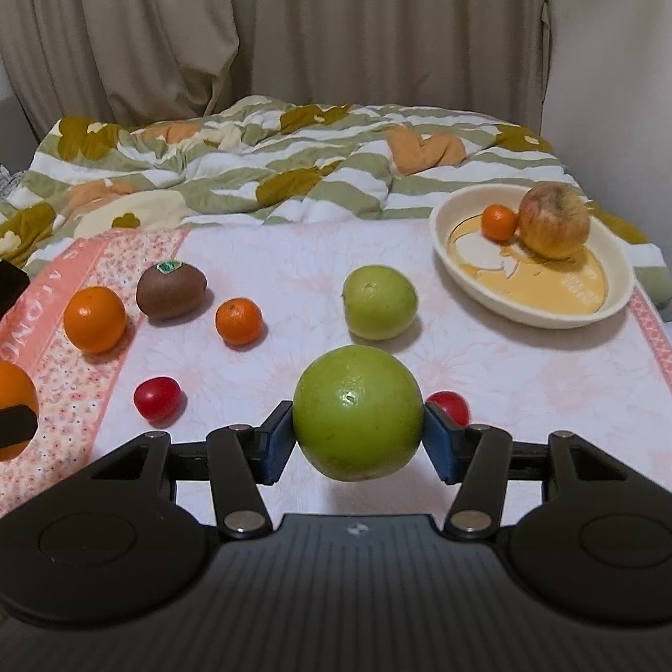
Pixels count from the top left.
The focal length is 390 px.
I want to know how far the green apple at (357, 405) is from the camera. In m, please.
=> 0.114 metres
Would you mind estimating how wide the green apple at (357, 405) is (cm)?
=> 4.2 centimetres
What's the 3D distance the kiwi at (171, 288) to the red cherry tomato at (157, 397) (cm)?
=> 9.7 centimetres
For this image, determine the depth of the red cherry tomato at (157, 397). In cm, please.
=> 23.2 centimetres
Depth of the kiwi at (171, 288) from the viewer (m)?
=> 0.287 metres
